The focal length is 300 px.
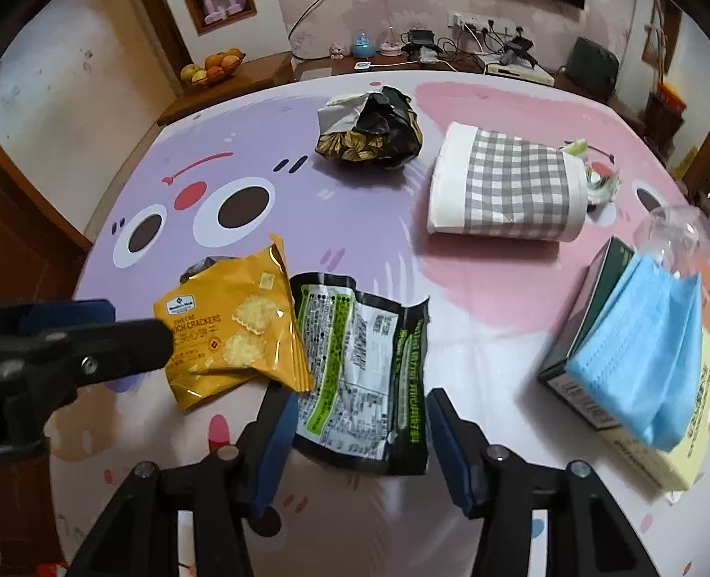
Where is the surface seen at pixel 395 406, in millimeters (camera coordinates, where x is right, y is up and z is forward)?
(17, -48, 115)

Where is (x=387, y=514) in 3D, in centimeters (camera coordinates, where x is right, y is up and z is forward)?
(1.3, -9.6, 9.9)

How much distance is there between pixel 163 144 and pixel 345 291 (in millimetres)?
343

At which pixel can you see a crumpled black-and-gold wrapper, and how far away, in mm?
[370, 128], 158 mm

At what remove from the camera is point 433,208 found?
5.51 inches

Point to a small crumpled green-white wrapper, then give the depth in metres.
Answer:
(598, 178), 0.171 metres

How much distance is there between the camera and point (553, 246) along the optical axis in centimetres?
15.2

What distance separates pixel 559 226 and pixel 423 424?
0.117 meters

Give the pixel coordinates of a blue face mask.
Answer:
(642,356)

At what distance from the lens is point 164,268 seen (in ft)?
0.592

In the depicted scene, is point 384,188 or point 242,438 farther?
point 384,188

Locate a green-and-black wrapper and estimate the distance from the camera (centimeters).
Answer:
(361, 367), 12.0 centimeters

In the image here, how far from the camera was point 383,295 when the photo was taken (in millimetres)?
149

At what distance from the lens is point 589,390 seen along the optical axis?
80mm

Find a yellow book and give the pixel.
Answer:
[671,450]

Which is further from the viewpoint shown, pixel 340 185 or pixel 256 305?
pixel 340 185

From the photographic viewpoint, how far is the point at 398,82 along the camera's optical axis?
10.73 inches

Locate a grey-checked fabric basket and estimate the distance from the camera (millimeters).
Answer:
(506, 186), 134 millimeters

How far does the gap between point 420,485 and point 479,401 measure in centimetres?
4.6

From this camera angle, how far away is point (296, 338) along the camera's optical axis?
0.399 ft

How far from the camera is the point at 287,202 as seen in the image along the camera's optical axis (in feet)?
0.623

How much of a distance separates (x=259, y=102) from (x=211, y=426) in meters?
0.332
